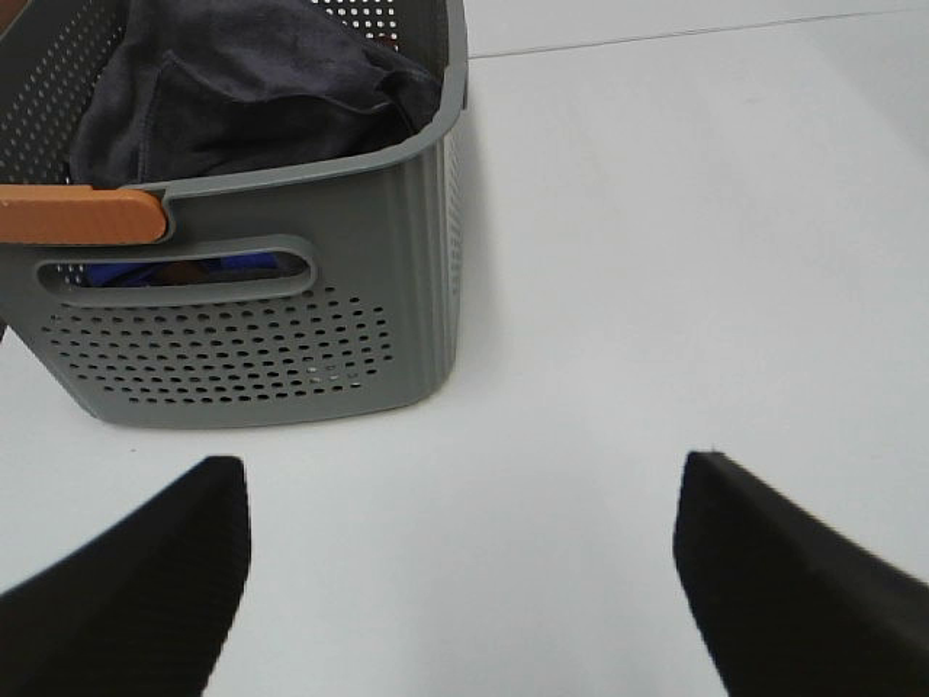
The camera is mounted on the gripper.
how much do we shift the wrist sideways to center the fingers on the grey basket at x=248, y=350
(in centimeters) 10.4 centimeters left
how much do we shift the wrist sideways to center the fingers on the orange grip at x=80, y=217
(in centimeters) 14.4 centimeters left
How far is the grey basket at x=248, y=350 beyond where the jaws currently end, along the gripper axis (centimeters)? roughly 23.3 centimeters
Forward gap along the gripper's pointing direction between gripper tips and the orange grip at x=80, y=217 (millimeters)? roughly 175 millimeters
